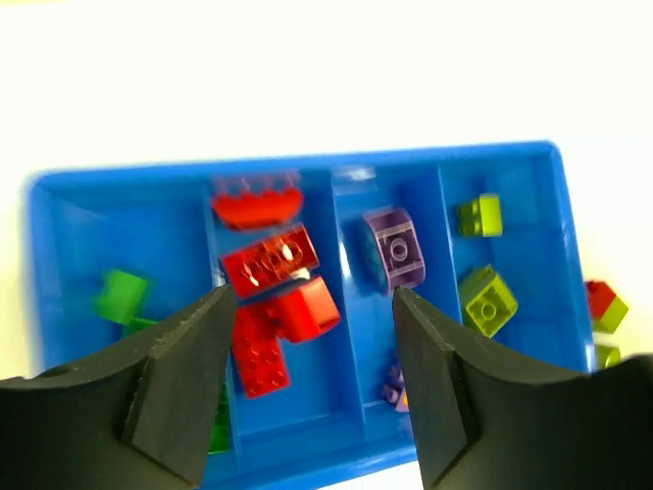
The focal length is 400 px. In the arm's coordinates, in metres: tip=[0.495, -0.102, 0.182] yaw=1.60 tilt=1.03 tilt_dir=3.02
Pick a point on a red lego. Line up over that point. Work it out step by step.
Red lego: pixel (261, 265)
Spot straight below the gripper: (277, 298)
Offset right in the image ~ -0.008 m
Offset up in the image ~ 0.023 m
Image right, in the arm's axes = (cos(yaw), sin(yaw)) = (cos(1.60), sin(1.60)) = (-0.029, 1.000)
Image up, in the arm's axes = (-sin(yaw), cos(yaw)) = (-1.000, -0.029)
Move = offset right * image right + offset up * image up = -0.008 * (-0.029, 1.000) + 0.023 * (-1.000, -0.029) = (-0.023, -0.009) m
Target = tip + move = (0.495, -0.102) + (-0.023, -0.009) = (0.472, -0.111) m
Length of the move = sqrt((-0.023)**2 + (-0.009)**2) = 0.025 m
Already lined up (within 0.02 m)? 0.025 >= 0.02, so no
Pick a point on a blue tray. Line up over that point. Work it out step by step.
Blue tray: pixel (144, 222)
Spot straight below the gripper: (277, 298)
Offset right in the image ~ -0.093 m
Offset up in the image ~ 0.057 m
Image right, in the arm's axes = (cos(yaw), sin(yaw)) = (cos(1.60), sin(1.60)) = (-0.029, 1.000)
Image up, in the arm's axes = (-sin(yaw), cos(yaw)) = (-1.000, -0.029)
Move = offset right * image right + offset up * image up = -0.093 * (-0.029, 1.000) + 0.057 * (-1.000, -0.029) = (-0.054, -0.095) m
Target = tip + move = (0.495, -0.102) + (-0.054, -0.095) = (0.441, -0.197) m
Length of the move = sqrt((-0.054)**2 + (-0.095)**2) = 0.109 m
Already lined up (within 0.02 m)? 0.109 >= 0.02, so no
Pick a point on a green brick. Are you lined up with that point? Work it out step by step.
Green brick: pixel (488, 301)
Spot straight below the gripper: (277, 298)
Offset right in the image ~ 0.168 m
Offset up in the image ~ -0.004 m
Image right, in the arm's axes = (cos(yaw), sin(yaw)) = (cos(1.60), sin(1.60)) = (-0.029, 1.000)
Image up, in the arm's axes = (-sin(yaw), cos(yaw)) = (-1.000, -0.029)
Move = offset right * image right + offset up * image up = 0.168 * (-0.029, 1.000) + (-0.004) * (-1.000, -0.029) = (-0.001, 0.168) m
Target = tip + move = (0.495, -0.102) + (-0.001, 0.168) = (0.494, 0.066) m
Length of the move = sqrt((-0.001)**2 + 0.168**2) = 0.168 m
Lined up (within 0.02 m)? 0.168 >= 0.02, so no
